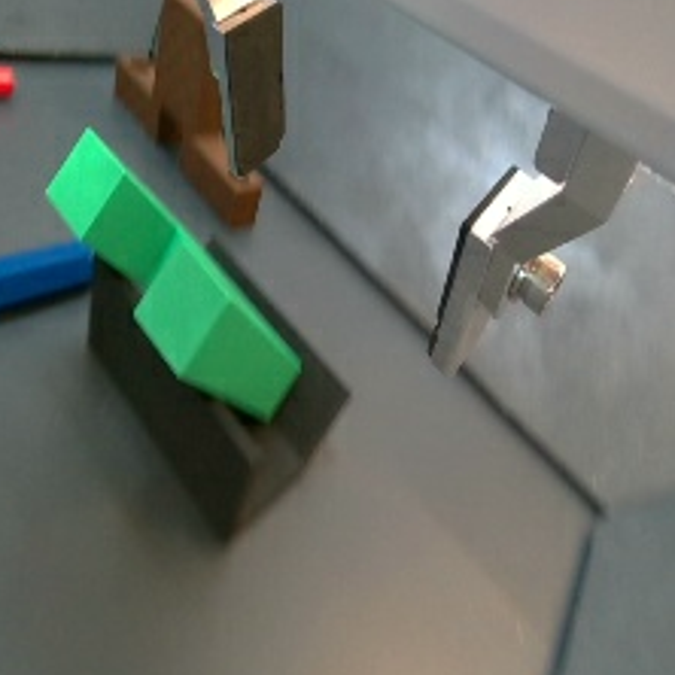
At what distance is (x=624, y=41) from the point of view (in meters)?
0.059

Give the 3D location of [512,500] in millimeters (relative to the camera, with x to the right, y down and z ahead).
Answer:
(117, 82, 326)

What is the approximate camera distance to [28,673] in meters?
0.164

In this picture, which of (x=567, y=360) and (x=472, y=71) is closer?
(x=567, y=360)

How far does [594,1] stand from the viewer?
0.197 feet

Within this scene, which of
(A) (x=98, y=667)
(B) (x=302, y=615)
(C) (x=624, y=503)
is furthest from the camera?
(C) (x=624, y=503)

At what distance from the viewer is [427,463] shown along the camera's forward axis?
313 millimetres

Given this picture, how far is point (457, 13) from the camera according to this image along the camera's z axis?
0.070 metres

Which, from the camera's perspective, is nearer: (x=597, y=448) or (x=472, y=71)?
(x=597, y=448)

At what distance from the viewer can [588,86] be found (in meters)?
0.063

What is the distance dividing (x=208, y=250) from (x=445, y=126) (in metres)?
0.251

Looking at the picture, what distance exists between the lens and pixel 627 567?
0.294 m

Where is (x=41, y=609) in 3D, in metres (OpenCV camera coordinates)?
(-0.114, 0.079, 0.176)

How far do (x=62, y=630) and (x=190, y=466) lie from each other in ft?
0.233

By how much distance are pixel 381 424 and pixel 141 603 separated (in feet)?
0.562

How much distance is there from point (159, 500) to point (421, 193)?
30.3 centimetres

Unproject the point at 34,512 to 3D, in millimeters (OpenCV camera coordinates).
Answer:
(-129, 56, 196)

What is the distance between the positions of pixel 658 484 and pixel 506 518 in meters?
0.126

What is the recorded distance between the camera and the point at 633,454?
14.00 inches

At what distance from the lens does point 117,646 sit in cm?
18.0

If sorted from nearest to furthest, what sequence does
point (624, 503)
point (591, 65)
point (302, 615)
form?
point (591, 65) < point (302, 615) < point (624, 503)

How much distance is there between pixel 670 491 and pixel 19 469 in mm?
404

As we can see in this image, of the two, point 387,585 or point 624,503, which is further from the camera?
point 624,503
